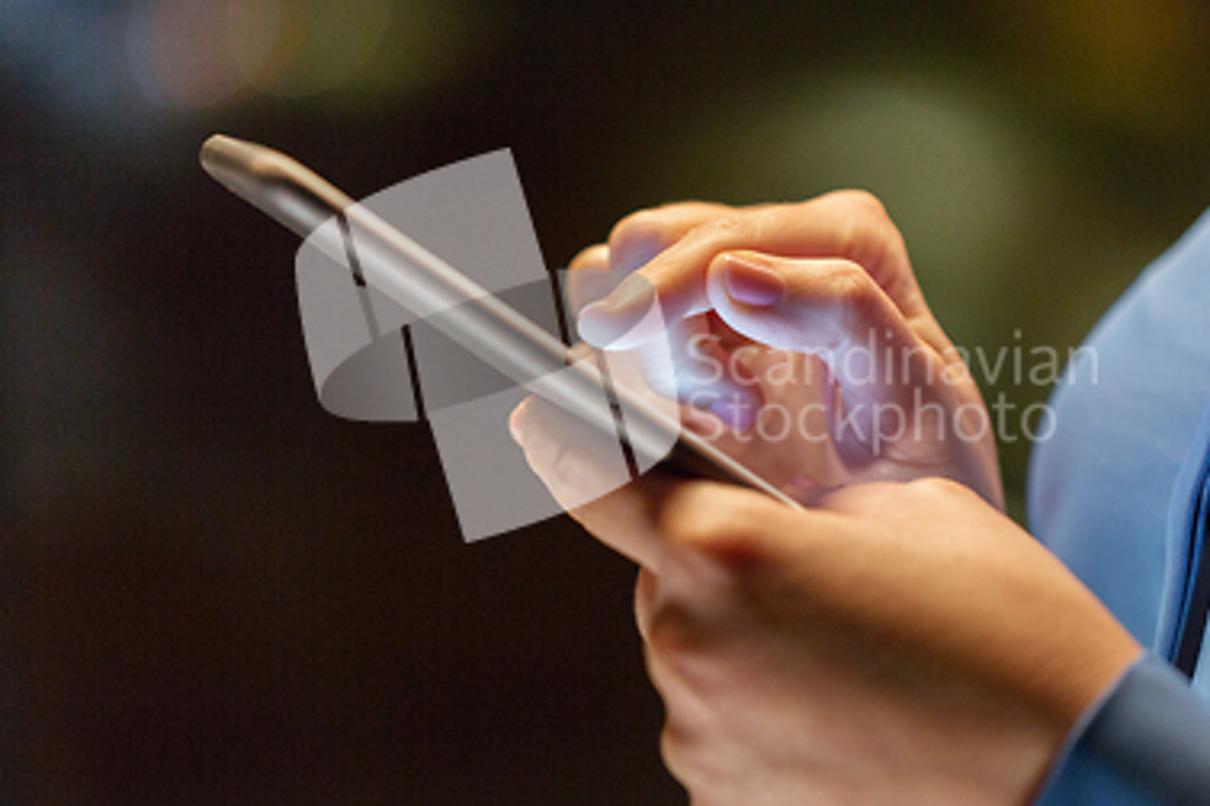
the tablet overall length (cm) ... 18
camera depth of the tablet (cm) ... 28
